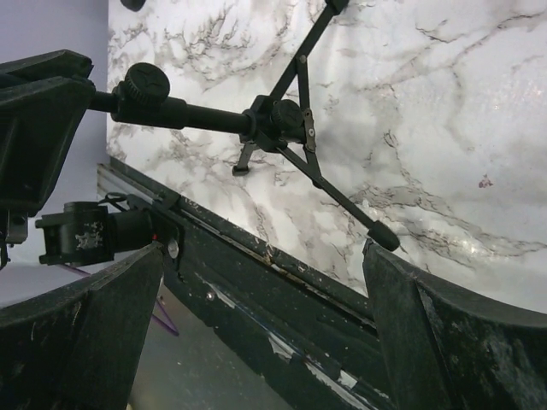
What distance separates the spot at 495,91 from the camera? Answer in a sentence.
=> Seen from the camera, the spot at 495,91 lies at a depth of 0.191 meters.
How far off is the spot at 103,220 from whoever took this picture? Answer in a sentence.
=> The distance between the lens and the spot at 103,220 is 0.470 meters.
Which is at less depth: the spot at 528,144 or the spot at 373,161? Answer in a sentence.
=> The spot at 528,144 and the spot at 373,161 differ in depth, and the closer of them is the spot at 528,144.
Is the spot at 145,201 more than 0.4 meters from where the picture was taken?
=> yep
